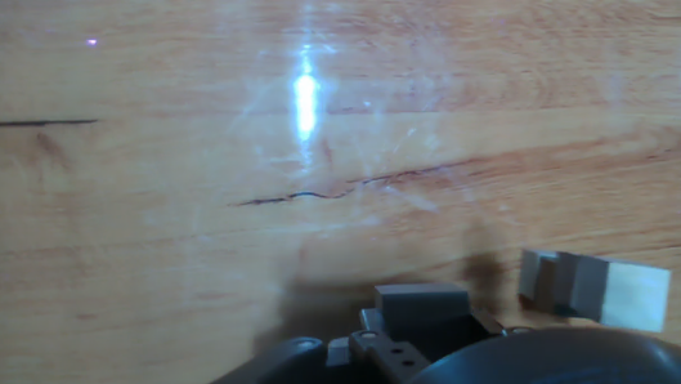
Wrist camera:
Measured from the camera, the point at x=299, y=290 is 39cm away.
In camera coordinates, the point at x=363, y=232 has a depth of 39cm.
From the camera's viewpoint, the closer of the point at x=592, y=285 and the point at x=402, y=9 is the point at x=592, y=285.
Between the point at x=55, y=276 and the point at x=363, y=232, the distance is 20cm.
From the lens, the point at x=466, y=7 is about 39cm away.
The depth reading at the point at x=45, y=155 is 38cm.
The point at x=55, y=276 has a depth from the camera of 38cm.
